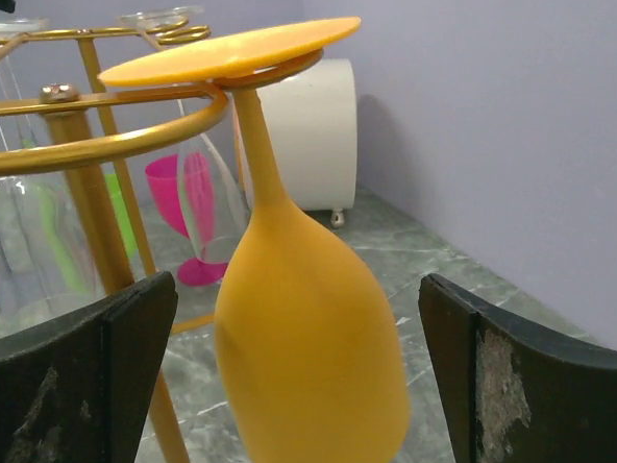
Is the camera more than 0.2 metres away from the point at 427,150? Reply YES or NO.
YES

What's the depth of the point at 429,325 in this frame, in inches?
5.4 inches

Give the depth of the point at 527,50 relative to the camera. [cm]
42.7 centimetres

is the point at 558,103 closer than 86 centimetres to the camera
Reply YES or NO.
YES

